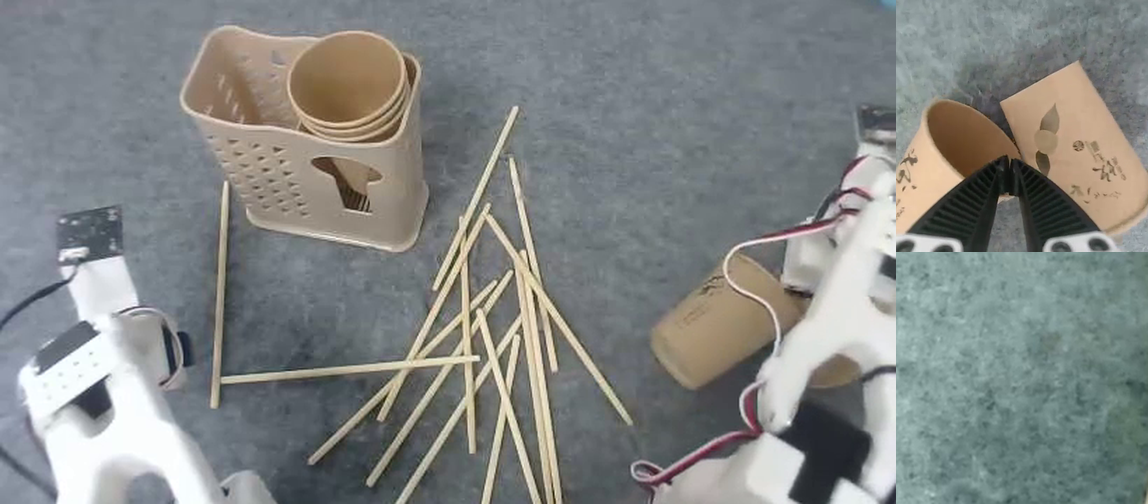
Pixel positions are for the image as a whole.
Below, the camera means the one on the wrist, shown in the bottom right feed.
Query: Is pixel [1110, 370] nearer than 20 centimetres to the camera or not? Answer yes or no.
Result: Yes
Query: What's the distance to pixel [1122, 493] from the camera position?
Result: 12.3 centimetres
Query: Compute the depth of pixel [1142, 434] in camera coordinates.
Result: 12.2 centimetres
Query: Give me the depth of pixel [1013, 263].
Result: 11.8 centimetres
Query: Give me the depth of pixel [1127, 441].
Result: 12.2 centimetres
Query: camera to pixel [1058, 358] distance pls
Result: 12.0 centimetres
